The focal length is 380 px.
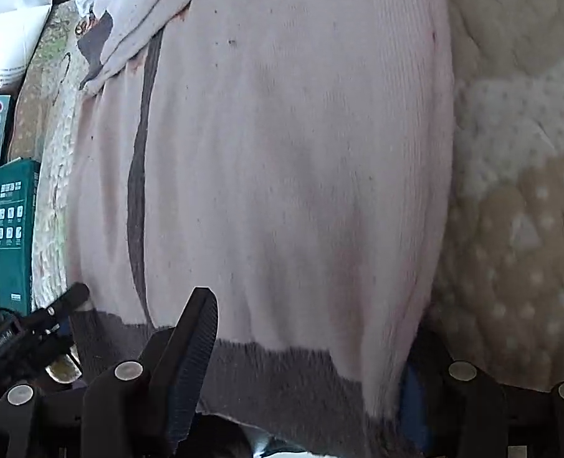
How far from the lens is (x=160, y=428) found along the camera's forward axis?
67mm

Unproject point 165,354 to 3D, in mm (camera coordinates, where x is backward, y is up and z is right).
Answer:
(-88, -31, -28)

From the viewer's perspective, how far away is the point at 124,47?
0.935ft

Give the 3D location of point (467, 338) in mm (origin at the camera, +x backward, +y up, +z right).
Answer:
(-88, -29, 47)

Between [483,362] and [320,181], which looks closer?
[483,362]

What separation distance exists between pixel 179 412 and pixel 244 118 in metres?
0.112

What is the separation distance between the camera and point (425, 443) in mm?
65

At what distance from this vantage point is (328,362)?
0.111m

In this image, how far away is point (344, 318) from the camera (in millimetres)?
109

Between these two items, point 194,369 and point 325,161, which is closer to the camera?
point 194,369

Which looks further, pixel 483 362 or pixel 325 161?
pixel 325 161

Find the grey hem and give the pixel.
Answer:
(298,385)

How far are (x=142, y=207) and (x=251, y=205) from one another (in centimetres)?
10.4

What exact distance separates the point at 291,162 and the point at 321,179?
0.016 metres

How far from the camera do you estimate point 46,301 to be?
495mm

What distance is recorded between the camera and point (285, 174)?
0.130 meters

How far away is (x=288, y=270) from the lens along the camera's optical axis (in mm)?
127

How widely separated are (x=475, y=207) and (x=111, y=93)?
309 mm

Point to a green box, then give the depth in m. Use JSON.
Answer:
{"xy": [11, 229], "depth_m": 0.602}
